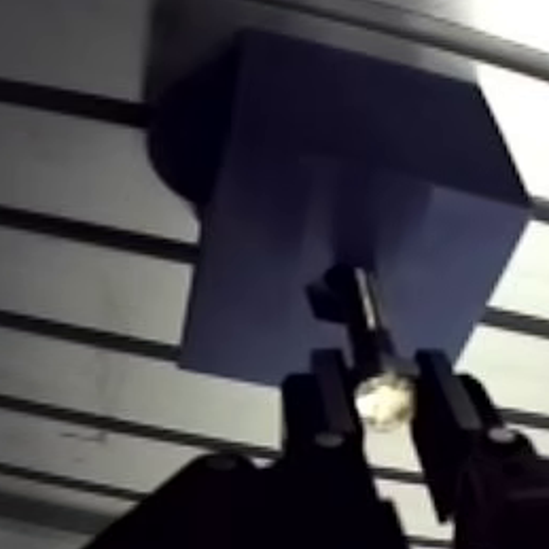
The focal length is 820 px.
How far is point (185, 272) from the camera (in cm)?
29.4
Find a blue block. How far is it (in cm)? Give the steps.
Position in the image: (348, 215)
Edge pixels: (198, 218), (516, 171)
Apparent span = sqrt((516 - 198)**2 + (218 - 171)**2) = 321 px
Physical span ~ 8.1 cm
Distance from the camera = focal length * physical span / apparent span = 820 * 8.1 / 321 = 20.7 cm
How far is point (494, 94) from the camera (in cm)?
23.8
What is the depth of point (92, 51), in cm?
23.9
